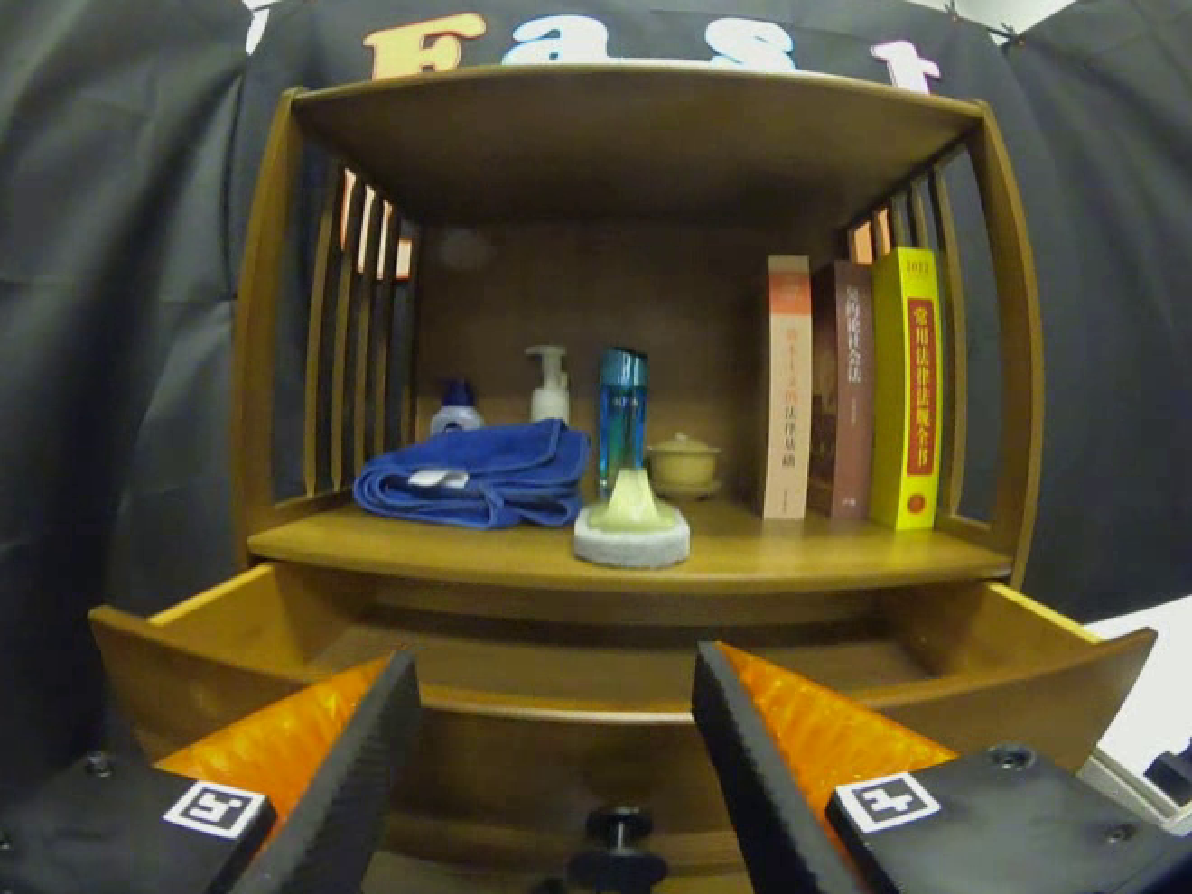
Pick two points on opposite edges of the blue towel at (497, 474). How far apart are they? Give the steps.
Actual size: about 19.0 cm
Endpoints: (358, 478), (581, 472)
Size in pixels = sqrt((581 - 358)^2 + (478 - 472)^2) = 223 px
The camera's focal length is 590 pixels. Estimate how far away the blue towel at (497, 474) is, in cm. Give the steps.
Depth = focal length * actual size / size in pixels = 590 * 19.0 / 223 = 50.3 cm
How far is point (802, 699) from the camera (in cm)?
10.9
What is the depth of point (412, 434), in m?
0.718
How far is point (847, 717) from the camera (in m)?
0.097
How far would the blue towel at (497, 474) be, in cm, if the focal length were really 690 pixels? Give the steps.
Depth = focal length * actual size / size in pixels = 690 * 19.0 / 223 = 58.8 cm
